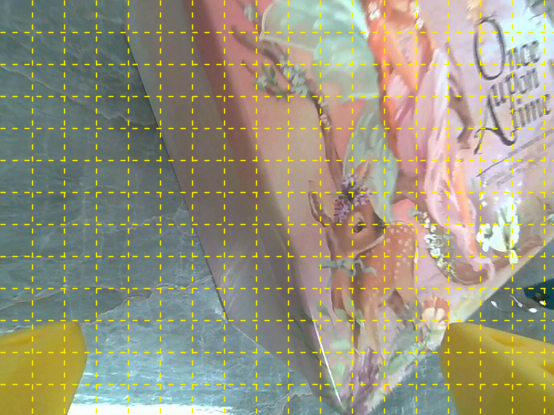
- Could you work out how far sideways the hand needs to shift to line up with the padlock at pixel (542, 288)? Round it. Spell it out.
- right by twenty-nine centimetres
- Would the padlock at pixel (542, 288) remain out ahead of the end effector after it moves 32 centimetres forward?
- no
